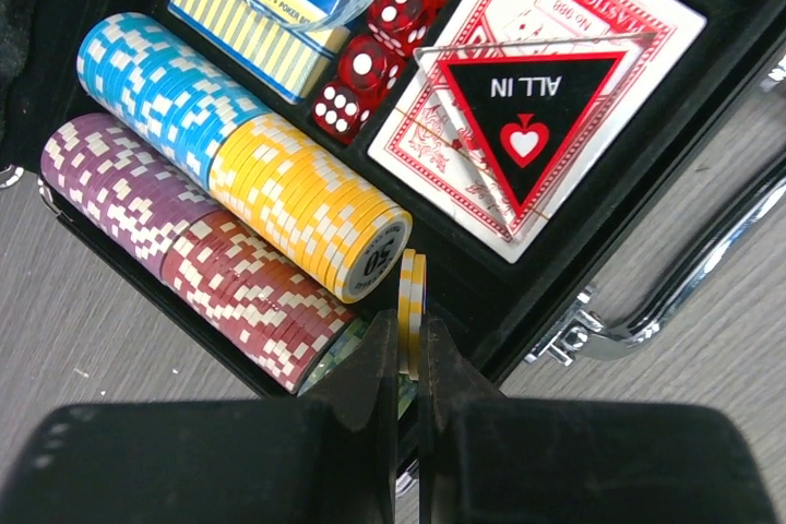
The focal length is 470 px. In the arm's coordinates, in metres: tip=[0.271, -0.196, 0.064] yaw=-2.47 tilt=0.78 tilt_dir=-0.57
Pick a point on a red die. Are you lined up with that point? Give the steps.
Red die: pixel (371, 66)
Spot straight below the gripper: (443, 291)
Error right in the picture ≈ -0.017 m
Error up in the picture ≈ 0.083 m
Picture right, in the arm's axes = (cos(yaw), sin(yaw)) = (cos(-2.47), sin(-2.47)) = (-0.783, -0.622)
Picture up, in the arm's axes = (-sin(yaw), cos(yaw)) = (0.622, -0.783)
Move = error right × picture right + error up × picture up = -0.017 × (-0.783, -0.622) + 0.083 × (0.622, -0.783) = (0.065, -0.054) m
Target = tip + move = (0.271, -0.196) + (0.065, -0.054) = (0.336, -0.250) m
Length of the move = √(0.065² + (-0.054)²) = 0.085 m
Lined up (within 0.02 m)? 0.085 ≥ 0.02, so no
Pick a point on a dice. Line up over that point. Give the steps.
Dice: pixel (390, 24)
Spot straight below the gripper: (443, 291)
Error right in the picture ≈ -0.010 m
Error up in the picture ≈ 0.095 m
Picture right, in the arm's axes = (cos(yaw), sin(yaw)) = (cos(-2.47), sin(-2.47)) = (-0.783, -0.622)
Picture up, in the arm's axes = (-sin(yaw), cos(yaw)) = (0.622, -0.783)
Move = error right × picture right + error up × picture up = -0.010 × (-0.783, -0.622) + 0.095 × (0.622, -0.783) = (0.067, -0.068) m
Target = tip + move = (0.271, -0.196) + (0.067, -0.068) = (0.338, -0.264) m
Length of the move = √(0.067² + (-0.068)²) = 0.095 m
Lined up before moving (within 0.02 m)? 0.095 ≥ 0.02, so no
